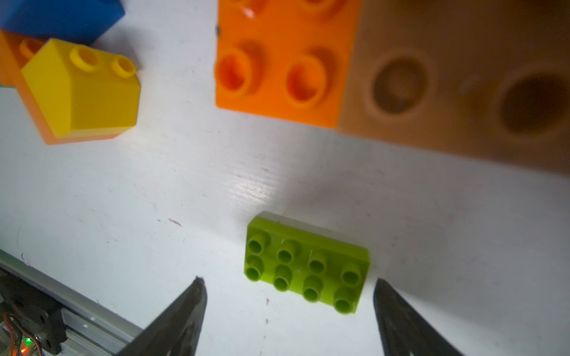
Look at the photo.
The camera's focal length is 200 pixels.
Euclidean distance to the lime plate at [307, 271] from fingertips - 1.3 cm
